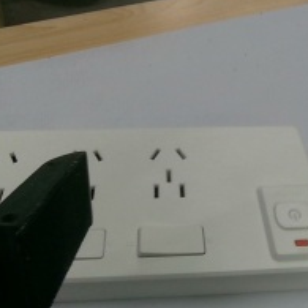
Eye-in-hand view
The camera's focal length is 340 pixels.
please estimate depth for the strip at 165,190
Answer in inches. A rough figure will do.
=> 7 inches
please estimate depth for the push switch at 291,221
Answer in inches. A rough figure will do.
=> 6 inches
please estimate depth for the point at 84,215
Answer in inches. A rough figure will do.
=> 4 inches
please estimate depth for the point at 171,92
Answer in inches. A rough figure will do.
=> 10 inches
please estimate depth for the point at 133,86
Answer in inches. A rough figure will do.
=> 10 inches
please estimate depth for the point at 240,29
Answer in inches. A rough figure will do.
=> 12 inches
